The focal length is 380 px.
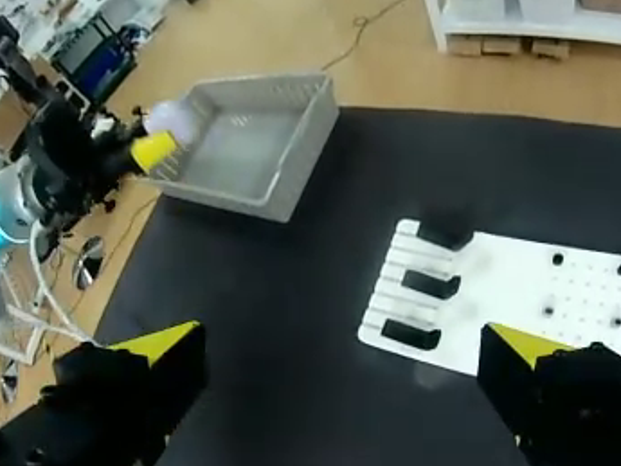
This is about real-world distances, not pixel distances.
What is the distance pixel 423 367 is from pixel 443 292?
8.5 cm

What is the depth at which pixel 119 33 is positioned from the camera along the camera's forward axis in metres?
3.54

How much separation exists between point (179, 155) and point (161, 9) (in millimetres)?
4582

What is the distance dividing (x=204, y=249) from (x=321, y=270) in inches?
8.48

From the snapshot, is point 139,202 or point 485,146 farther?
point 139,202

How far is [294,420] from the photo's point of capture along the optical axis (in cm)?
41.1

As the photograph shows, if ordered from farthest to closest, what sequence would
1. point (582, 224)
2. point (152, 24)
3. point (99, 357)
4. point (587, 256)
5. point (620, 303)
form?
point (152, 24), point (582, 224), point (587, 256), point (620, 303), point (99, 357)

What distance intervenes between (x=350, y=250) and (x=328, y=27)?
84.61 inches

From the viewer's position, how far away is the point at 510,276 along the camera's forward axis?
371 mm

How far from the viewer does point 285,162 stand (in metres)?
0.50

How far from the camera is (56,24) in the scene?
292.7 centimetres

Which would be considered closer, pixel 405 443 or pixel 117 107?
pixel 405 443

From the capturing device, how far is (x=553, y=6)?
112.6 centimetres

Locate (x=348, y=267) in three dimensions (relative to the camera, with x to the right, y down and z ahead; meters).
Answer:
(0.047, 0.043, 0.474)

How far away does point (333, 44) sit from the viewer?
6.726 ft

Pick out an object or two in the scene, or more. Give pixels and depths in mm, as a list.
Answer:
- board (510, 286): 365 mm
- box (245, 144): 684 mm

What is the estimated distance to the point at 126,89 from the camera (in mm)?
3214

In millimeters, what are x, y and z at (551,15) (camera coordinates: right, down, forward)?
(999, -910, 1170)
